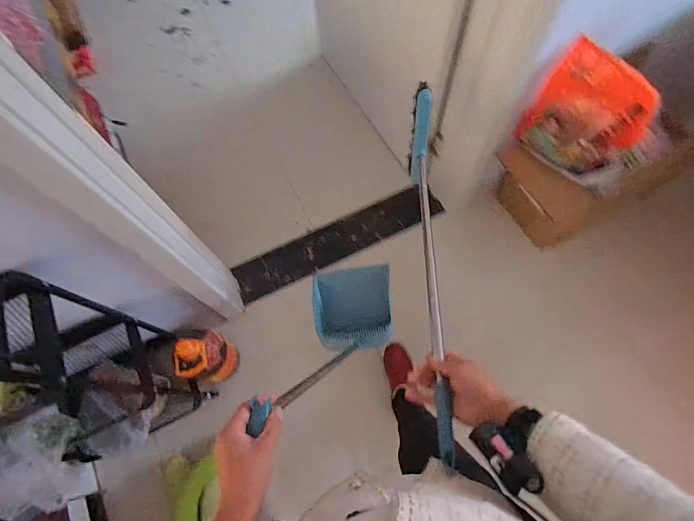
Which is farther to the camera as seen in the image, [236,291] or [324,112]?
[324,112]

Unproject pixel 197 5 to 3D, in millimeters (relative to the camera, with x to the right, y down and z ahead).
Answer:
(-753, -1282, 1973)

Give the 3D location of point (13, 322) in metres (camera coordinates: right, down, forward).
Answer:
(-0.569, 0.105, 0.682)

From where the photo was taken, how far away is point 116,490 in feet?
3.86

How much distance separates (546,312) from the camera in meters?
1.53

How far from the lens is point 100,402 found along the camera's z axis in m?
1.15

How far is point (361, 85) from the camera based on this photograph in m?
1.58

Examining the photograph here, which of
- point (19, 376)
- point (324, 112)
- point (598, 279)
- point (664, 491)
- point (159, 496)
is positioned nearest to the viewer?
point (664, 491)

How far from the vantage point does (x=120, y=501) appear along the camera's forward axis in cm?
116.6

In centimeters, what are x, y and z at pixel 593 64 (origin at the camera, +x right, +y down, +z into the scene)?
(60.1, -47.9, 94.5)

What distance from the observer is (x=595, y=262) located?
1.38 meters

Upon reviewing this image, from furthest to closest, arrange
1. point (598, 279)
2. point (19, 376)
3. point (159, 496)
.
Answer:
1. point (598, 279)
2. point (159, 496)
3. point (19, 376)

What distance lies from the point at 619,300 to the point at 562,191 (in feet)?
1.61

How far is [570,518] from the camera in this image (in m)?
0.40

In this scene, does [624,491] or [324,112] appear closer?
[624,491]

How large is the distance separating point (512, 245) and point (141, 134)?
1649mm

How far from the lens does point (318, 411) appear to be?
49.45 inches

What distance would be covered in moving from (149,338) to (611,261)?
1.54m

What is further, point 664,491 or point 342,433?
point 342,433

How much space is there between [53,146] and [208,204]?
999 mm

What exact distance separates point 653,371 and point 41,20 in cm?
249.2

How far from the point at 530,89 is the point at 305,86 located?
0.97 metres

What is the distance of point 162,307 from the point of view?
1.22 m
